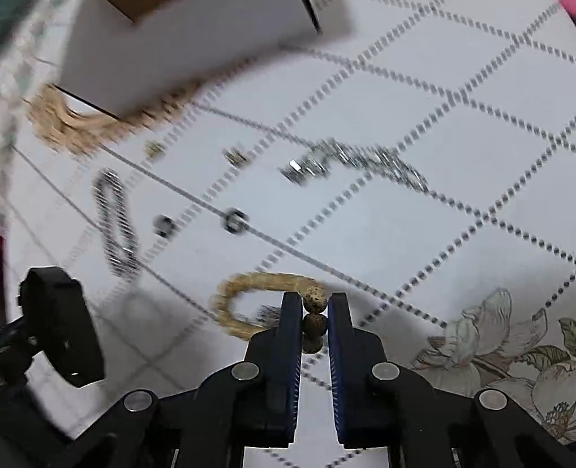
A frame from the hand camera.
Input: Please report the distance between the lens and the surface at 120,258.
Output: 24.3 centimeters
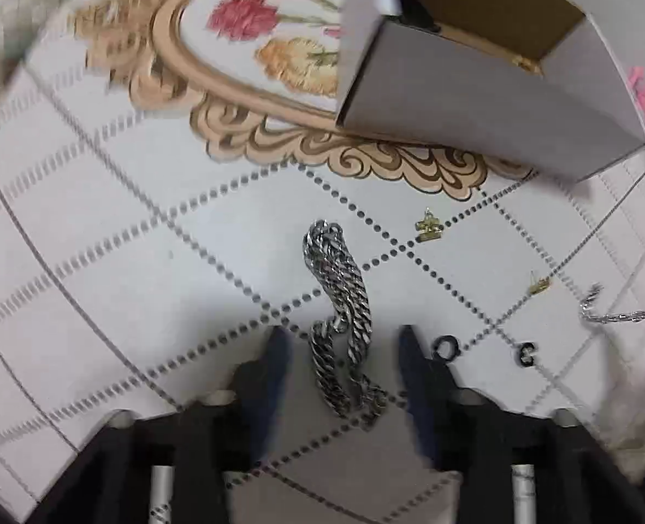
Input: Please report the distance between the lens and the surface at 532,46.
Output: 18.8 centimeters
